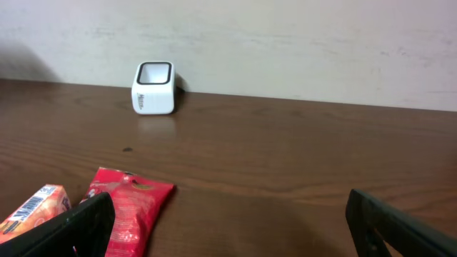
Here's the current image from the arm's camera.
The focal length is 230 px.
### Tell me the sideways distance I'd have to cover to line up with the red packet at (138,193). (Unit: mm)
104 millimetres to the left

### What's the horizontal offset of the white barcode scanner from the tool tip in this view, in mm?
154 millimetres to the left

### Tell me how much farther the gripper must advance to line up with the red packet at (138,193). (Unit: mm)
141 millimetres

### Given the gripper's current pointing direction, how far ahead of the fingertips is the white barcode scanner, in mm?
396 millimetres

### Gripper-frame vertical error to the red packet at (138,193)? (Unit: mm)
112 millimetres down

